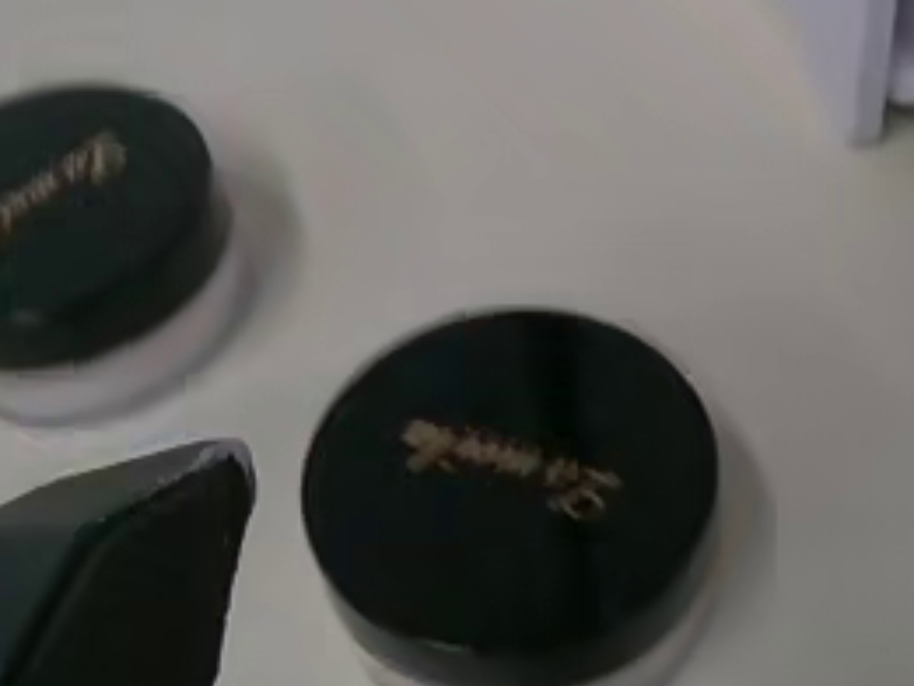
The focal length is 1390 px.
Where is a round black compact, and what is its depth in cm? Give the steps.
Pixel: (513, 477)
Edges: (306, 525), (712, 525)
Apparent size = 712 - 306 = 406 px
Real size ~ 5.1 cm
Depth = focal length * real size / apparent size = 1390 * 5.1 / 406 = 17.5 cm
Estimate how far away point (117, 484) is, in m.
0.084
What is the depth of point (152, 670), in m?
0.079
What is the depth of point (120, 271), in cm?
20.6
